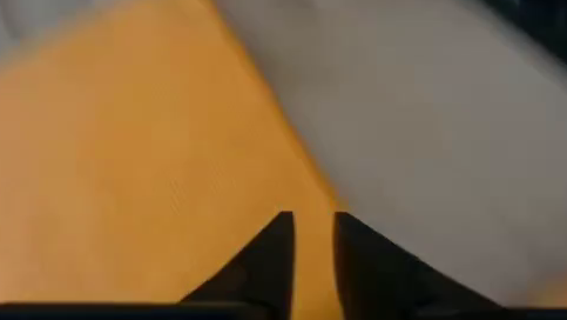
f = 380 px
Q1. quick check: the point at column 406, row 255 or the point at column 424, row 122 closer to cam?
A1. the point at column 406, row 255

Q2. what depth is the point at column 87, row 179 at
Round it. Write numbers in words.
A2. eighteen centimetres

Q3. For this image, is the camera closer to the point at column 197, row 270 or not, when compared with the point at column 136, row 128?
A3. yep

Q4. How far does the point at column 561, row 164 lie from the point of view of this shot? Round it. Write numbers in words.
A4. fifteen centimetres

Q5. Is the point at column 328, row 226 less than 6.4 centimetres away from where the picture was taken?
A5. nope

